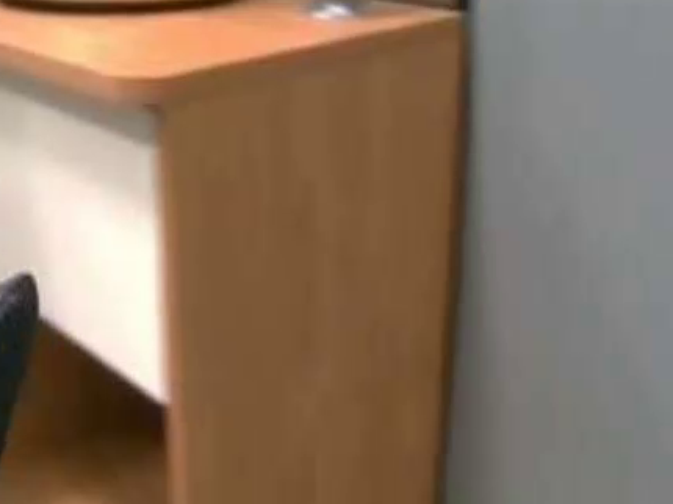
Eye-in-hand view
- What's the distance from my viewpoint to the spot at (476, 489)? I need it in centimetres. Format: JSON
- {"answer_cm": 71.0}
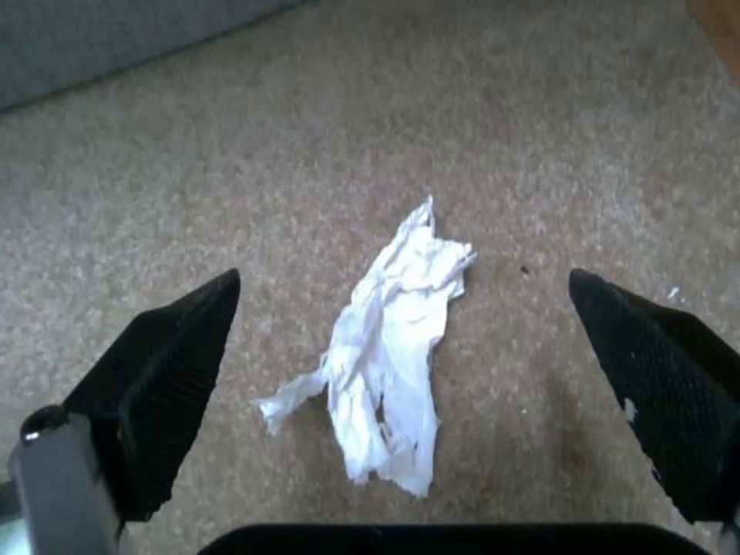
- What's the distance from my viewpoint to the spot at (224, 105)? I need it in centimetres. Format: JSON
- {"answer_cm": 22.8}
